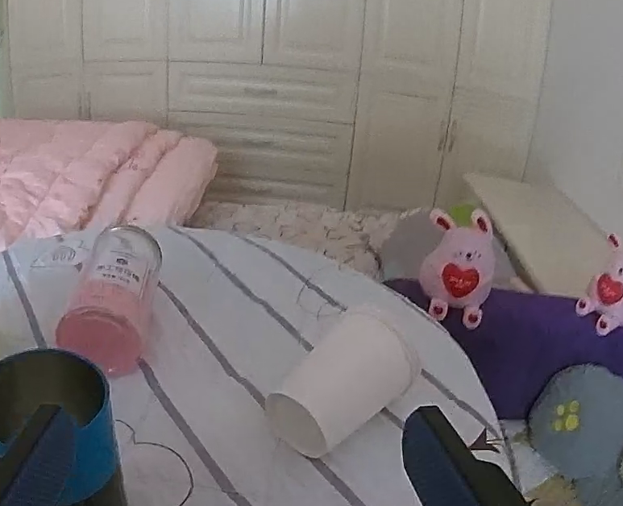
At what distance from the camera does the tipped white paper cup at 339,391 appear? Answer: 29.2 cm
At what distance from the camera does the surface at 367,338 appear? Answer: 32.0 cm
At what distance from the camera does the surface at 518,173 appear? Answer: 203.8 cm
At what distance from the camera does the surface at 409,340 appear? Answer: 32.4 cm
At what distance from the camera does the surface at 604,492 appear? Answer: 57.5 cm
